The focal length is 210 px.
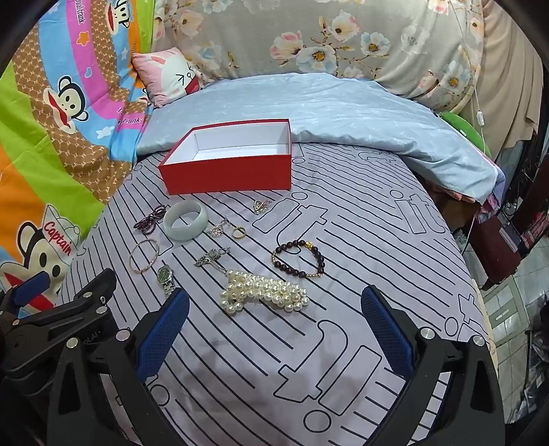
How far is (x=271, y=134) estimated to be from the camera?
0.45 m

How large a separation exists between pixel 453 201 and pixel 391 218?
374 mm

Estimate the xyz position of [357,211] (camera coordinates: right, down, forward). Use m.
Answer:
(0.125, -0.030, 0.308)

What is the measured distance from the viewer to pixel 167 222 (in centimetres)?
29.6

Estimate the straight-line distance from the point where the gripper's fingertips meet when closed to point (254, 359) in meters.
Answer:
0.11

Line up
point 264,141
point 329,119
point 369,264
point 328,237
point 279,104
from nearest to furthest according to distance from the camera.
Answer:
point 369,264 → point 328,237 → point 264,141 → point 329,119 → point 279,104

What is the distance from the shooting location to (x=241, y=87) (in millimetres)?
857

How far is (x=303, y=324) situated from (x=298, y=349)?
2.7 centimetres

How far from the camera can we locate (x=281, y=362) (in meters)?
0.18

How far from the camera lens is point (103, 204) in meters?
0.42

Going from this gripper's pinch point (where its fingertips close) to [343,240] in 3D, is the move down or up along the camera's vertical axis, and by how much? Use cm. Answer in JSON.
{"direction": "up", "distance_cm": 2.3}

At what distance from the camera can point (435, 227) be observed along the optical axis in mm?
277

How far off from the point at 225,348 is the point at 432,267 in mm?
280

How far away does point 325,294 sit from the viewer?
8.92 inches

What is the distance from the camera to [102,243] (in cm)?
28.6

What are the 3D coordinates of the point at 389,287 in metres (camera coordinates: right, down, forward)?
(0.136, 0.068, 0.223)

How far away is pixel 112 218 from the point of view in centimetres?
32.7

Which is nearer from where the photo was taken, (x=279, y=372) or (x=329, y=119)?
(x=279, y=372)

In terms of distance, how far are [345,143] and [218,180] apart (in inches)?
12.19

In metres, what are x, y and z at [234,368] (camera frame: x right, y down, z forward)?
(-0.040, 0.136, 0.175)

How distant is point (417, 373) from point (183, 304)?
0.364 ft

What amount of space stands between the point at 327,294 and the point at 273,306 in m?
0.06

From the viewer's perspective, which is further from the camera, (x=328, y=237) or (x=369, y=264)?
(x=328, y=237)

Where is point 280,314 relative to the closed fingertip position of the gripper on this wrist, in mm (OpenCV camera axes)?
(4, 52, 86)

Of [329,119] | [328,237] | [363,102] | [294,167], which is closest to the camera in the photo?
[328,237]

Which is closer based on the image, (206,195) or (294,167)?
(206,195)

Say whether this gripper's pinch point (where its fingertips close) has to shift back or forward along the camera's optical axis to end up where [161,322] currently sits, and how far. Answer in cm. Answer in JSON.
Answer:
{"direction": "back", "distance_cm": 5.1}
